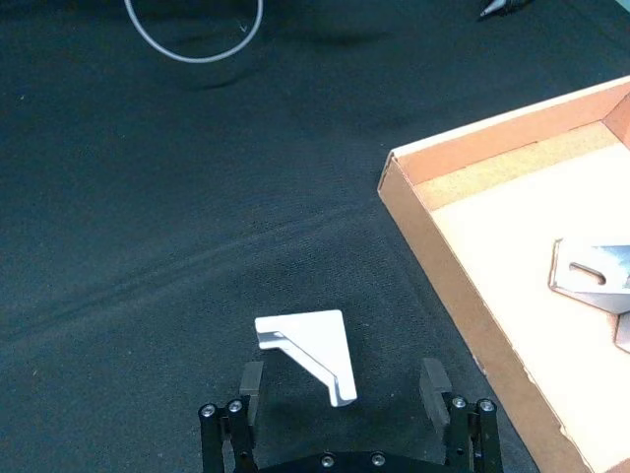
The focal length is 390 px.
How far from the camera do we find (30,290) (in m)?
0.204

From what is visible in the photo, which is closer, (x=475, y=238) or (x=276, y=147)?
(x=475, y=238)

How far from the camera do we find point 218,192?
24.1 cm

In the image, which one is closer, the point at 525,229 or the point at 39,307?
the point at 39,307

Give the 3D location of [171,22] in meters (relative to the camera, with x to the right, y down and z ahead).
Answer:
(-0.114, -0.172, 0.307)

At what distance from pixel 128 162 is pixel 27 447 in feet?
0.526

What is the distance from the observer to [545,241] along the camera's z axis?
24.3cm

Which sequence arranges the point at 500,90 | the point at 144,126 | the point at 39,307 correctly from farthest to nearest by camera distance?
the point at 500,90
the point at 144,126
the point at 39,307

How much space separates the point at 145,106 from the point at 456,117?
224 millimetres

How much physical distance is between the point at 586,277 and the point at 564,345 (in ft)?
0.155

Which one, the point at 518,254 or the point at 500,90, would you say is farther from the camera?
the point at 500,90

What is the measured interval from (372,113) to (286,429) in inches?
8.42

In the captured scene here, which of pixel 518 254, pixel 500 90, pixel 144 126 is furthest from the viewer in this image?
pixel 500 90

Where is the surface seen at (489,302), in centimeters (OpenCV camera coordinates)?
(10.1, 3.7, 22.2)

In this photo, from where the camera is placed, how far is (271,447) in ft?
0.593

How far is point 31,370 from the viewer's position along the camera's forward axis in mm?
187

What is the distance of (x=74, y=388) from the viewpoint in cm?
18.5

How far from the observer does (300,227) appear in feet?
0.771

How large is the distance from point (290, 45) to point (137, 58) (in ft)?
0.384

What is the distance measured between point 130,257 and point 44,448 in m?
0.096

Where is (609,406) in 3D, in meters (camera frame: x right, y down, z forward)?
(0.154, 0.088, 0.200)

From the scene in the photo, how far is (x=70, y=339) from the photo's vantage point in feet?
0.639

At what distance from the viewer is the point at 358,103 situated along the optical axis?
28.6 centimetres
